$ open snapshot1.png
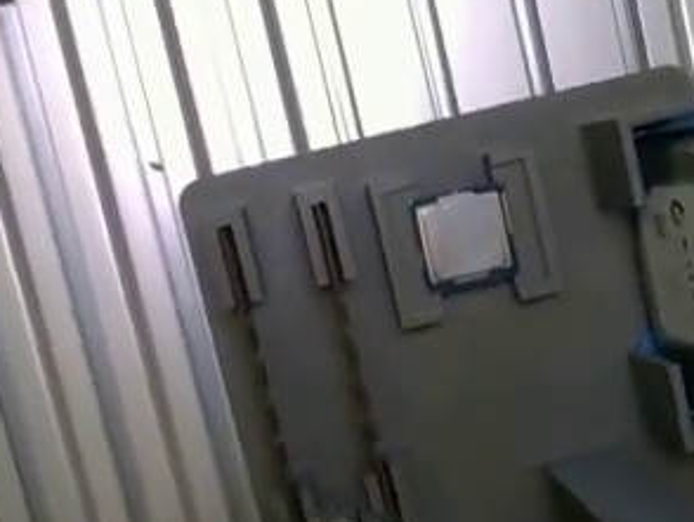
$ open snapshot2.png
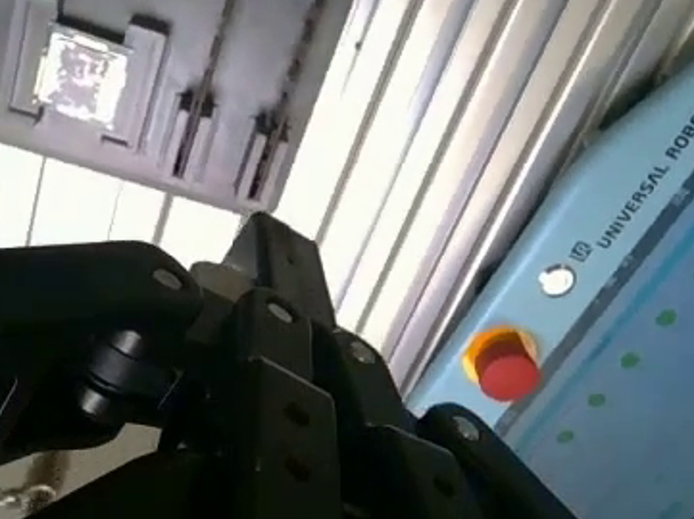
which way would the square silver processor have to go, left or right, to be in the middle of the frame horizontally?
Right
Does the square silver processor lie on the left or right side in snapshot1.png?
Right
